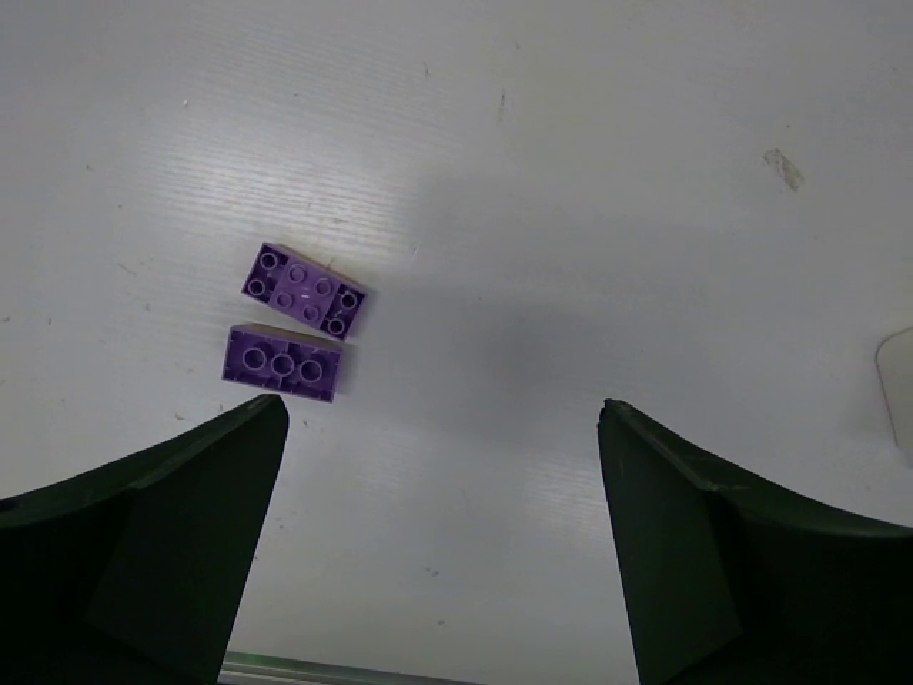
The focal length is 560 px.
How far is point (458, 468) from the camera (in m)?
0.360
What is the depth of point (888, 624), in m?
0.050
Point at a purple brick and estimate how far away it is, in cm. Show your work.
Location: (287, 281)
Opposite edges: (254, 265), (356, 316)
Size in pixels = √((356 - 254)² + (316 - 265)²) = 114 px
Actual size ≈ 6.3 cm
Depth = focal length · actual size / size in pixels = 560 · 6.3 / 114 = 30.9 cm
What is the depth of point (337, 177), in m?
0.317
